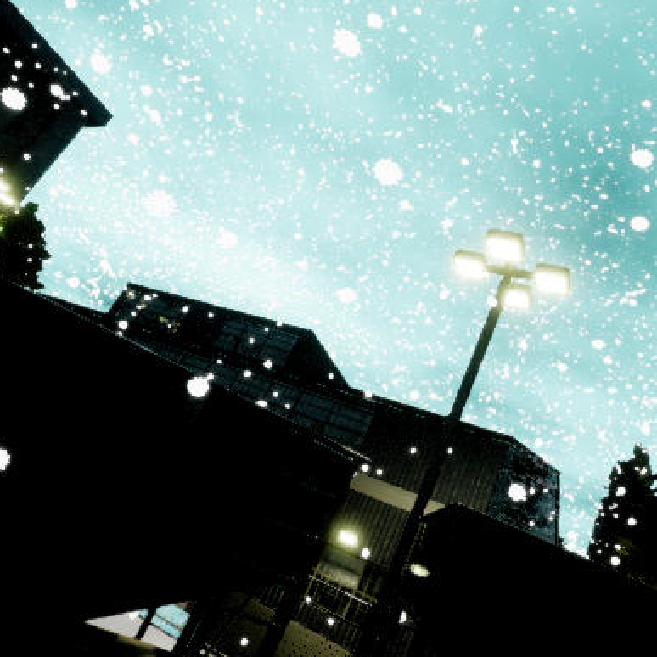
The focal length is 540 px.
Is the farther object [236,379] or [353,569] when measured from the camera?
[236,379]

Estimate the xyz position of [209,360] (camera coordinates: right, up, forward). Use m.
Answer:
(-3.95, -1.12, 19.45)

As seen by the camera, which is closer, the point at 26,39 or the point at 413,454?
the point at 413,454

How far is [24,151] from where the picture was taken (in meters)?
24.0

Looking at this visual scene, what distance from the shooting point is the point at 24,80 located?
23.7m

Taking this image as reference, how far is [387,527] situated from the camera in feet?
45.9

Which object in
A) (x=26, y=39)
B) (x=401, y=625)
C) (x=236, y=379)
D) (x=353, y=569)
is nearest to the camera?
(x=401, y=625)

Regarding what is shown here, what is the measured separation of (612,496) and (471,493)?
53.4 feet

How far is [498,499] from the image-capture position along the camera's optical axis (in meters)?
14.2

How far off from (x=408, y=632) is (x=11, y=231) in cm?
1810

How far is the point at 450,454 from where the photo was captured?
14.2 meters

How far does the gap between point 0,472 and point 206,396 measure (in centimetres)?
146

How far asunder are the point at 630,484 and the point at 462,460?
53.2 ft

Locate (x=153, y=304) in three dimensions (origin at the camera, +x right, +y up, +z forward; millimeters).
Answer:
(-7922, 1074, 26857)

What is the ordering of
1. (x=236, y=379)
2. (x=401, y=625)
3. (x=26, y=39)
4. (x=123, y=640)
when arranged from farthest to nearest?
(x=26, y=39)
(x=236, y=379)
(x=401, y=625)
(x=123, y=640)

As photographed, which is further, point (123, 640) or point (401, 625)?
point (401, 625)

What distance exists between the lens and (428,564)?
569 centimetres

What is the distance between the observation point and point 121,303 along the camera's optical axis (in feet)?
90.4

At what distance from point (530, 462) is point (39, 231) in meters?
19.0

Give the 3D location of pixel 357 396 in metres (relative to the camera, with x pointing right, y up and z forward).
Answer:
(0.91, -2.04, 16.30)

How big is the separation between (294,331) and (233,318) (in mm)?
3264

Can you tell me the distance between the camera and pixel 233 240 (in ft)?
19.1

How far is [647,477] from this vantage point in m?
25.6
